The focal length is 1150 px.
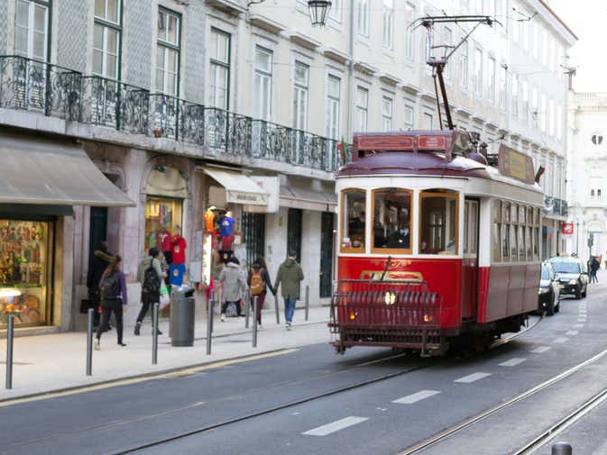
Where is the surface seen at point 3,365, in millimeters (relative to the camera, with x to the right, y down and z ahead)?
(-4198, 1929, 16095)

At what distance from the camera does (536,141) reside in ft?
212

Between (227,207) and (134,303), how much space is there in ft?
17.2

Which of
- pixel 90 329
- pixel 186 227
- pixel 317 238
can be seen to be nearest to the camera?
pixel 90 329

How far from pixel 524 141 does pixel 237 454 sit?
178ft

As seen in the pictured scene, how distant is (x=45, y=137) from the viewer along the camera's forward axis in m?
21.2

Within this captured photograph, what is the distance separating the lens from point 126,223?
24.2 m

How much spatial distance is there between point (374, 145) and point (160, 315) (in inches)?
385

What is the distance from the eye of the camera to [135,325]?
2230 cm

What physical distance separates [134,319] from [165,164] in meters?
3.68

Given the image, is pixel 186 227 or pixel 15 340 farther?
pixel 186 227

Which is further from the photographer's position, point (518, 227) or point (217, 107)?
point (217, 107)

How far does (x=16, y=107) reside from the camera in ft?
66.5

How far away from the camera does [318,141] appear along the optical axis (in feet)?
110

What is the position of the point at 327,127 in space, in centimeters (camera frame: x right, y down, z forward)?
(75, -307, 3515)

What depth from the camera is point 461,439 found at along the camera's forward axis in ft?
34.4

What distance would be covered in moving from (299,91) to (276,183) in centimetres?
478

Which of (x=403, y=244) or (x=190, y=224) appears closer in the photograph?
(x=403, y=244)

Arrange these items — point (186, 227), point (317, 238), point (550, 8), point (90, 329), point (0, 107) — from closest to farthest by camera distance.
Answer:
1. point (90, 329)
2. point (0, 107)
3. point (186, 227)
4. point (317, 238)
5. point (550, 8)

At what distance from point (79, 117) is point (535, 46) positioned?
1823 inches

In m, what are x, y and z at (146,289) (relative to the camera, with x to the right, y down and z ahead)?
(-2.92, 1.16, 21.39)

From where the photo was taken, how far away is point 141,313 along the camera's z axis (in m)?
21.6

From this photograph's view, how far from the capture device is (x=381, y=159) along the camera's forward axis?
17.2 meters
